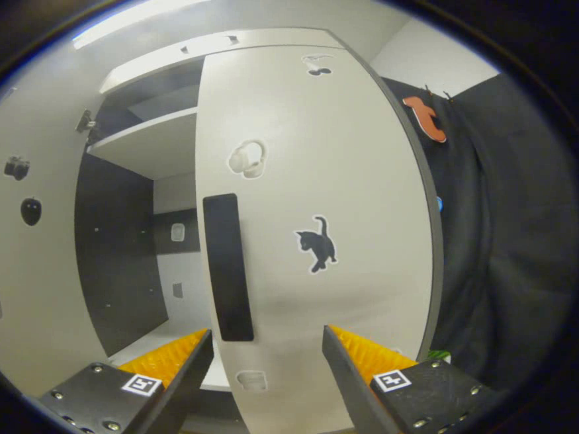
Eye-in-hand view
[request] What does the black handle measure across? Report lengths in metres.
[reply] 0.03 metres
